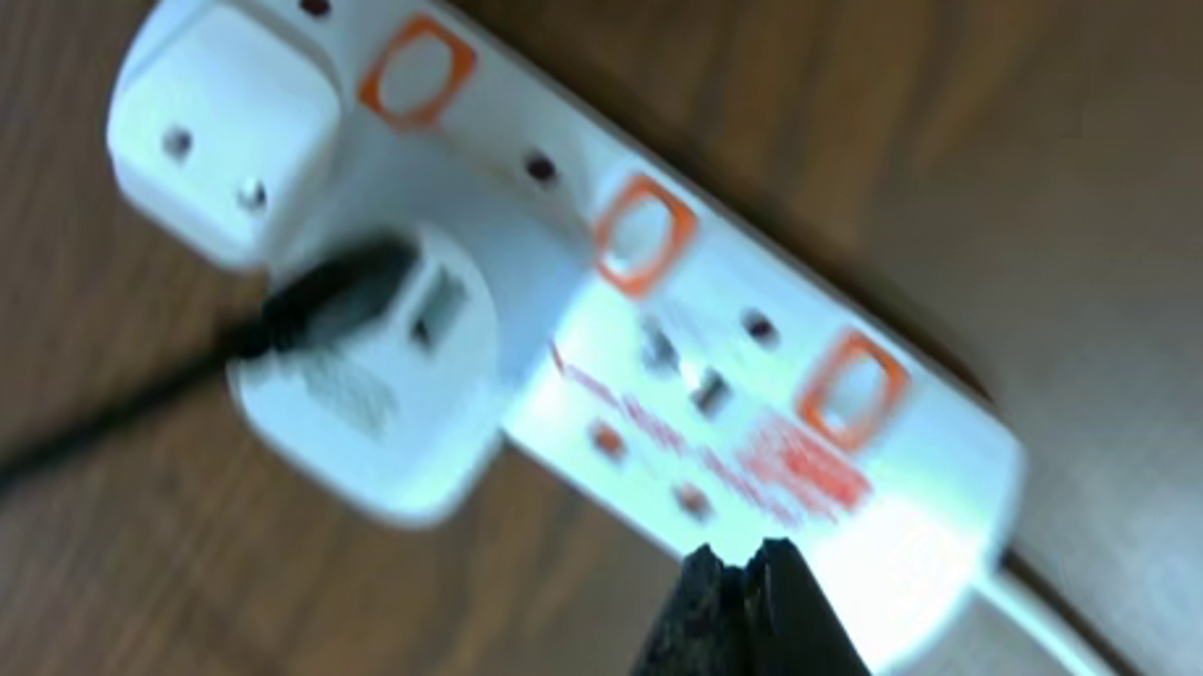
**Question:** Am I right that the white plug adapter near (226, 116) is wider than 1.7 cm? Answer in JSON.
**Answer:** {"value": true}

